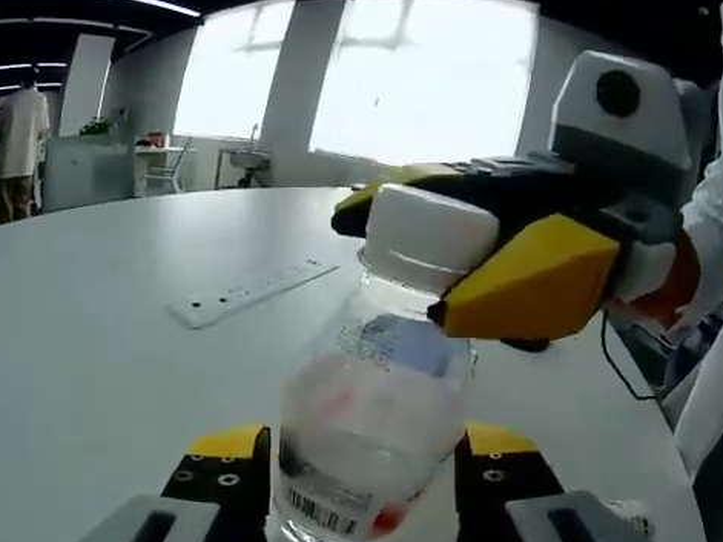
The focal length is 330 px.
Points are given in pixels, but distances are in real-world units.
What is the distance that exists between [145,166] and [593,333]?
11.787ft

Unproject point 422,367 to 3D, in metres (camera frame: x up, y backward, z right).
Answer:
(-0.023, -0.073, 0.014)

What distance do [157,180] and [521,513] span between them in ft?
9.200

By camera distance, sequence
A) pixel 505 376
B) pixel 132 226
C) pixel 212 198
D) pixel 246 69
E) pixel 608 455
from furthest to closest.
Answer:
pixel 246 69 → pixel 212 198 → pixel 132 226 → pixel 505 376 → pixel 608 455

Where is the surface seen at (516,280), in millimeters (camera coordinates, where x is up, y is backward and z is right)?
(-2, -62, 32)

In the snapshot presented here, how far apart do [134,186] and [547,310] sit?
1.514m

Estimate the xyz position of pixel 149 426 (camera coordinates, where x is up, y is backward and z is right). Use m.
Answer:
(-0.102, -0.164, -0.143)

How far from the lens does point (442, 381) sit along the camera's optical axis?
0.074 m

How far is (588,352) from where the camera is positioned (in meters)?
0.422

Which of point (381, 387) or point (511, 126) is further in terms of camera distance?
point (511, 126)

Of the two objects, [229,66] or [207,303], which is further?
[229,66]

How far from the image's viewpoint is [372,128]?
257.5 centimetres

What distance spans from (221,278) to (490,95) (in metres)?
2.493

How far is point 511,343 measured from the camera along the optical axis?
1.302 feet

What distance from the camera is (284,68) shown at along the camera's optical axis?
8.965 ft

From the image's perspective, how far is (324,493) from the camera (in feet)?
0.260

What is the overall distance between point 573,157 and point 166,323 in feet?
1.146

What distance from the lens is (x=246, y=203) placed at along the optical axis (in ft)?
2.783

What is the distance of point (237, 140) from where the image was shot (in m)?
3.159

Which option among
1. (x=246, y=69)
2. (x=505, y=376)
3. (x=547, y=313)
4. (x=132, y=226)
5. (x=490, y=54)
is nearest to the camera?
(x=547, y=313)

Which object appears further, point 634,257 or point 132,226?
point 132,226

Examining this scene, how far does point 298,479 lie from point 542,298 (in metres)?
0.087

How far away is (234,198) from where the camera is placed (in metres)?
0.886
